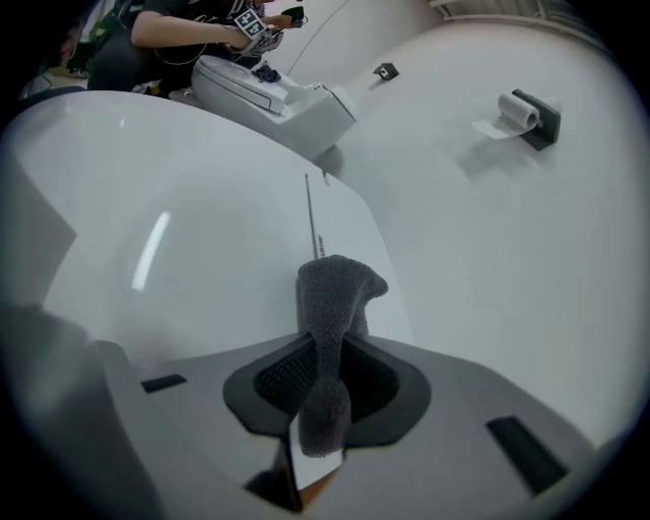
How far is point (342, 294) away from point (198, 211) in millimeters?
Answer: 129 mm
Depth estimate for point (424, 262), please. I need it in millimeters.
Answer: 344 mm
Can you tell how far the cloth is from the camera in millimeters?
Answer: 104 mm
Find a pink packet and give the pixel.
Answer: I don't see any pink packet in this image.
